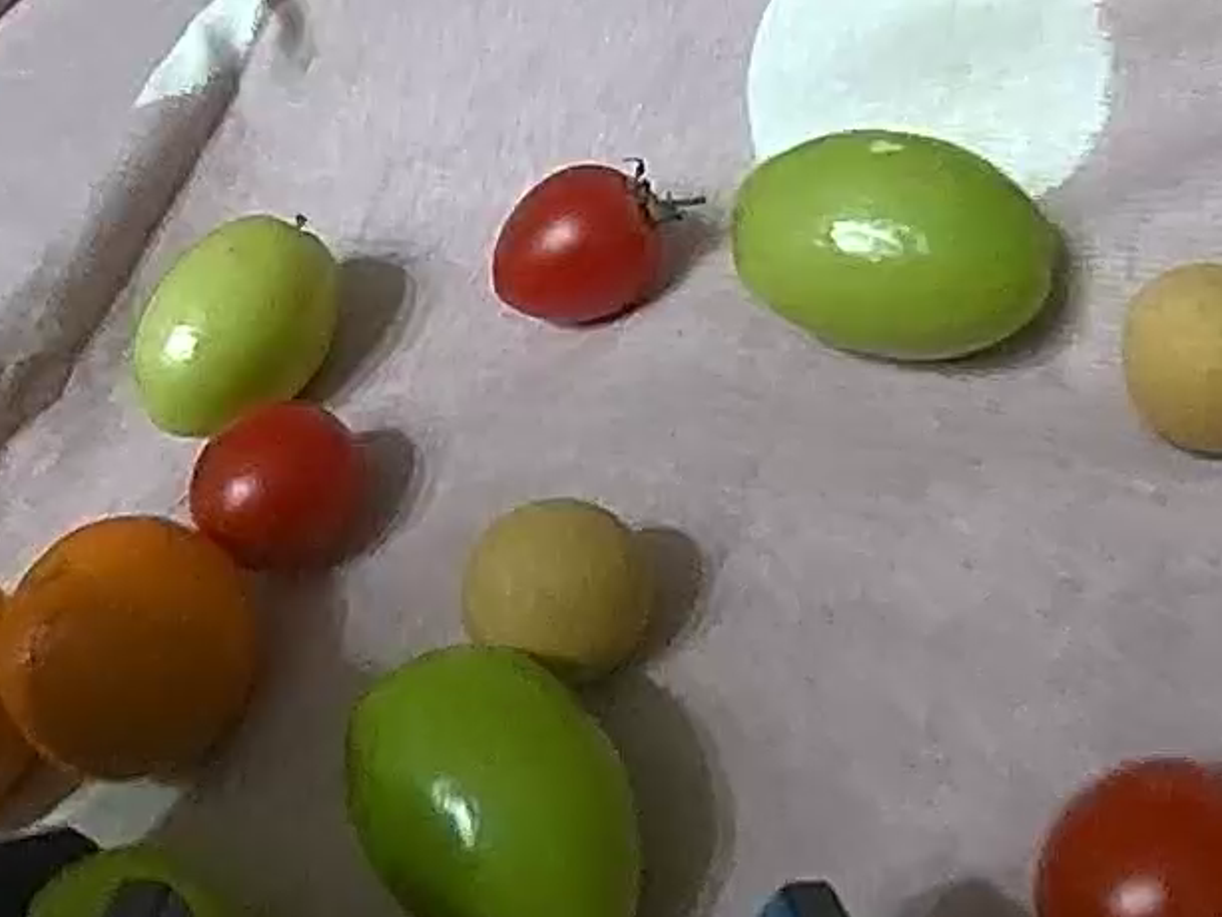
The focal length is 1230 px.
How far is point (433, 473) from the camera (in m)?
0.214
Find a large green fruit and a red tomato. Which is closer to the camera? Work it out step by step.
Large green fruit: pixel (487, 804), depth: about 14.3 cm
Red tomato: pixel (278, 479), depth: about 20.1 cm
Comparison: 14.3 < 20.1
Closer: large green fruit
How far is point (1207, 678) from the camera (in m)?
0.140
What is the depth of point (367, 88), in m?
0.263
